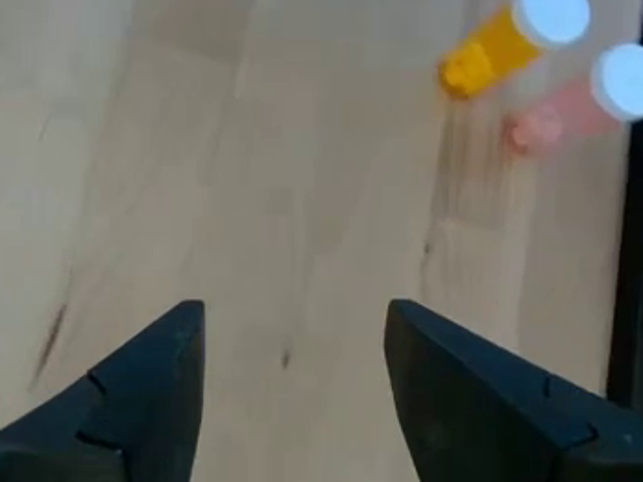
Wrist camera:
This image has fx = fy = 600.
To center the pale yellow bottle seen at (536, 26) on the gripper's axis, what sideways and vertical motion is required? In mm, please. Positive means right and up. +97, +51
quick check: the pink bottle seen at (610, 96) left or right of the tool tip right
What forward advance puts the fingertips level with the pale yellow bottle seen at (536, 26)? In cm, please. 12.9
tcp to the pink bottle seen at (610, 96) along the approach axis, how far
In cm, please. 12.1
